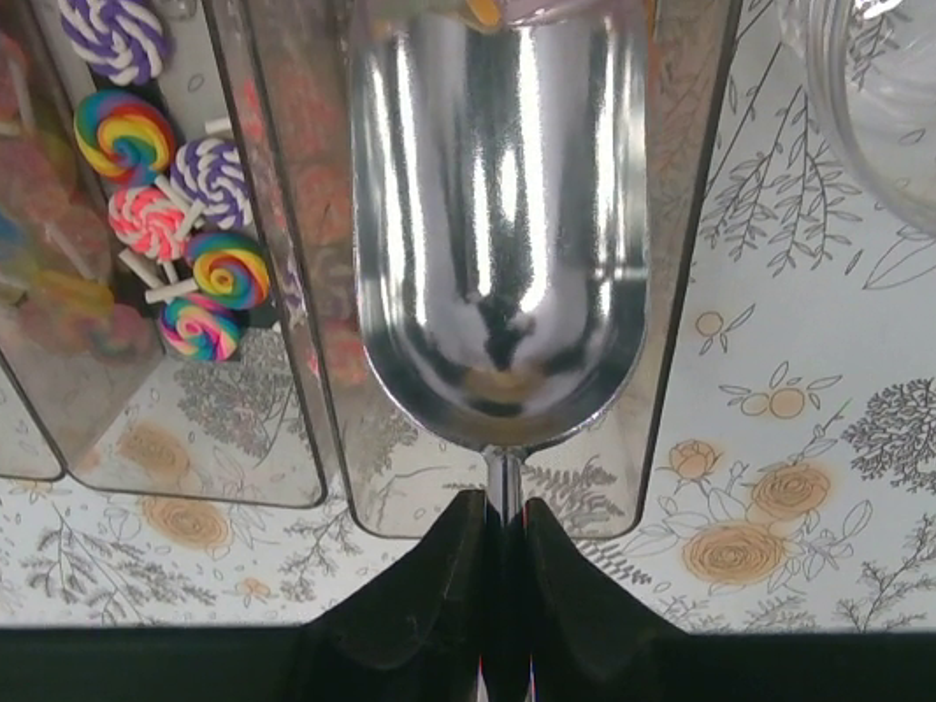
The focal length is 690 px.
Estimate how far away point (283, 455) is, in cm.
27.0
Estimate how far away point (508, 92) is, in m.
0.114
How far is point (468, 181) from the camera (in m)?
0.122
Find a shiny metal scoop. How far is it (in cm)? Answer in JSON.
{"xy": [504, 236], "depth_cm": 12.4}
